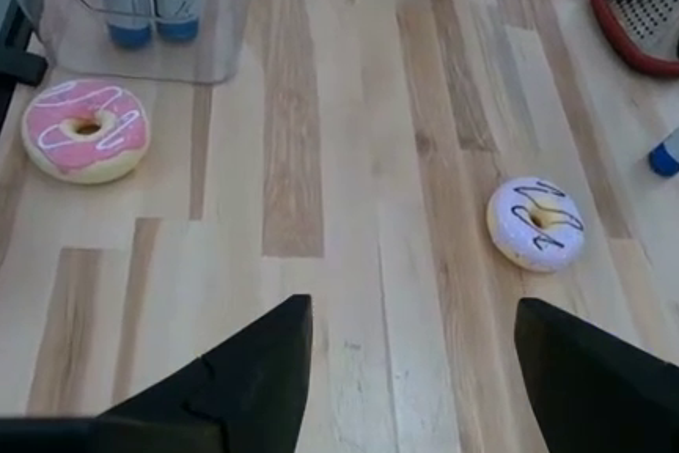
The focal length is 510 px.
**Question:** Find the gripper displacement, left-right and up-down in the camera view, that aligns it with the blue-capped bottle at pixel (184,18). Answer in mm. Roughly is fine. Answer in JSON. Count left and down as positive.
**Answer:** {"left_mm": 144, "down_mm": -72}

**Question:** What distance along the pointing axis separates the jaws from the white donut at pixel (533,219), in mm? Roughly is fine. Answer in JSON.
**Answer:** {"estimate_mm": 311}

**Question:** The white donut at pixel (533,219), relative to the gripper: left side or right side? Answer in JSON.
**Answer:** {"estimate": "right"}

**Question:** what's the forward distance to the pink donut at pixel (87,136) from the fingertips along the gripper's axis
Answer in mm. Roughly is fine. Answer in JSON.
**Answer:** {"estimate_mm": 258}

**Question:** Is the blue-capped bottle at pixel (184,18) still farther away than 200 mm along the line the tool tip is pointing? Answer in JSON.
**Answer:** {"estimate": true}

